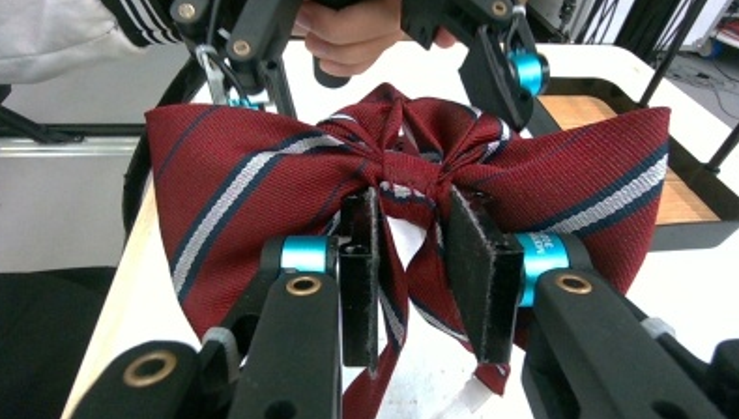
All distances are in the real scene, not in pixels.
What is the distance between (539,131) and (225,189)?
331 millimetres

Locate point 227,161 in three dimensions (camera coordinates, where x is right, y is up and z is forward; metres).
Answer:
(-0.029, 0.010, 0.082)

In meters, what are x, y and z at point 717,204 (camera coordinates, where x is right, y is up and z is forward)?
(0.258, 0.003, 0.298)

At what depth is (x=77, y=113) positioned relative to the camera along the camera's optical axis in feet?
4.530

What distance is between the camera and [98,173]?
1.222m

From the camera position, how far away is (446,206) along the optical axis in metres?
0.090

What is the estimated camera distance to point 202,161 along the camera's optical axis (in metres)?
0.082

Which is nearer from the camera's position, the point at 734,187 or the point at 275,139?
the point at 275,139

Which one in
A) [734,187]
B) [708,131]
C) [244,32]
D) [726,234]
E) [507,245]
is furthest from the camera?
[708,131]

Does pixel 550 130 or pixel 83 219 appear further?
pixel 83 219

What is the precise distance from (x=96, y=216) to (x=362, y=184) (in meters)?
1.255

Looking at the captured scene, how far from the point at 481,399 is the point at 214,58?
0.634 feet

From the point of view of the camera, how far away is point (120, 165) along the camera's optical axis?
1.255 meters

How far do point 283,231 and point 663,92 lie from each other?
1.866ft

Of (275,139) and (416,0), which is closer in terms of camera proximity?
(275,139)

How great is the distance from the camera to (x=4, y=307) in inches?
13.15

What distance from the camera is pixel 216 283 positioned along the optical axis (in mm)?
88

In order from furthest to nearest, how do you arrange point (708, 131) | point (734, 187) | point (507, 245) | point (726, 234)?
point (708, 131) → point (734, 187) → point (726, 234) → point (507, 245)

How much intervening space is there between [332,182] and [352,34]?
11.0 cm

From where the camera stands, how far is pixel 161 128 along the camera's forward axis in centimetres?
8.4

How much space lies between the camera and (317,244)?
76mm

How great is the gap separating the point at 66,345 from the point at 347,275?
14.20 inches

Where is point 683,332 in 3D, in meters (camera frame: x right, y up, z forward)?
(0.187, -0.073, 0.240)
